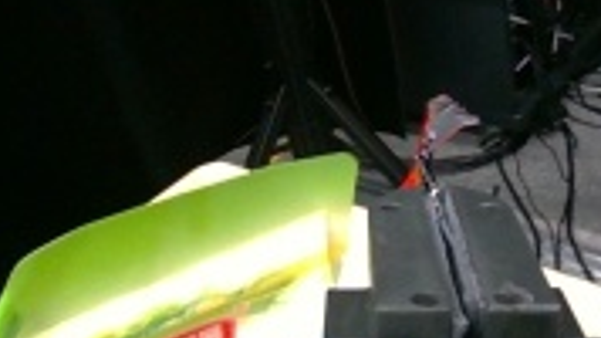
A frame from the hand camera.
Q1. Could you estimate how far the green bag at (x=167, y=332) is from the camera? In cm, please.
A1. 27

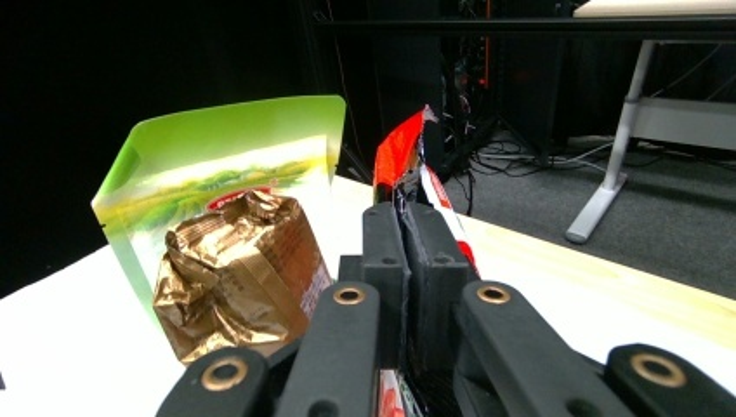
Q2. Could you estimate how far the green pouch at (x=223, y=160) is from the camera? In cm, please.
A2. 23

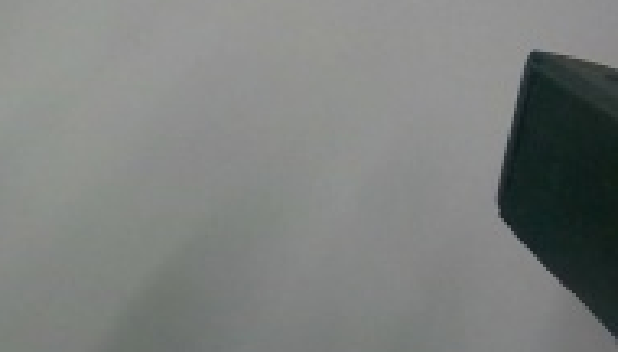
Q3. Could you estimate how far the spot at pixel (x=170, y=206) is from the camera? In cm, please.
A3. 14

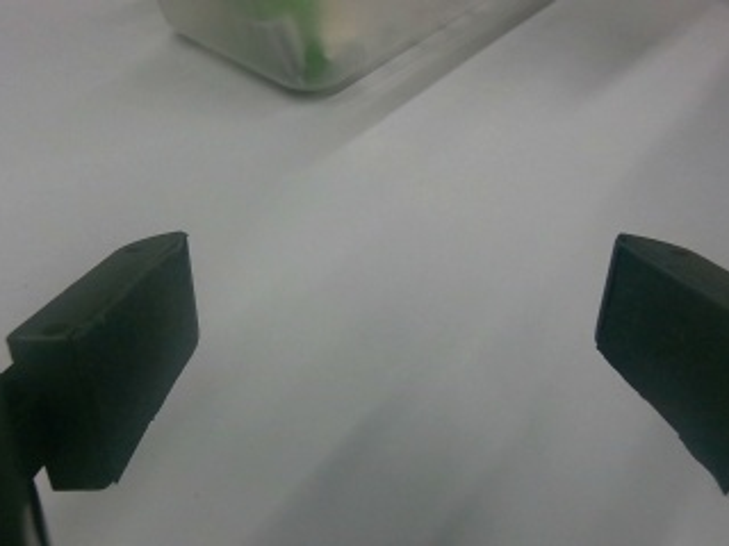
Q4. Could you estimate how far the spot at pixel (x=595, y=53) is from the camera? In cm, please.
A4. 26

